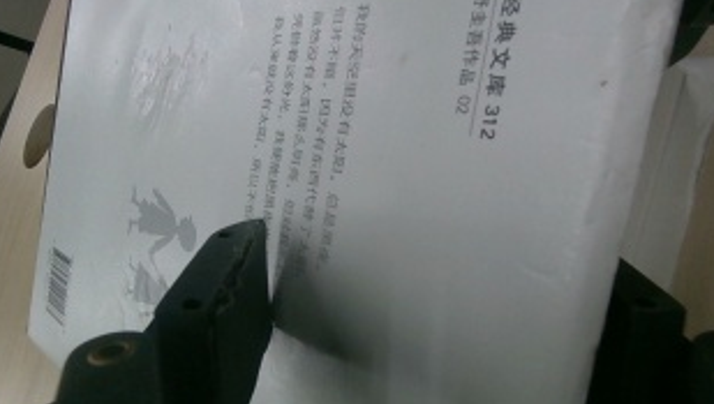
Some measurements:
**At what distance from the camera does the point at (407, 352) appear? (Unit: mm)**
78 mm

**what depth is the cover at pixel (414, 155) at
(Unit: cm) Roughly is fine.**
8 cm

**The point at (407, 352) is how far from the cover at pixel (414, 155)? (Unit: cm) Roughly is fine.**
3 cm

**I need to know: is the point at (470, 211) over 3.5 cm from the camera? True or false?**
true

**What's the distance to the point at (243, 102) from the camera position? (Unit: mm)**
110 mm

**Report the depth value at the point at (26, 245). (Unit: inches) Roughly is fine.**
13 in

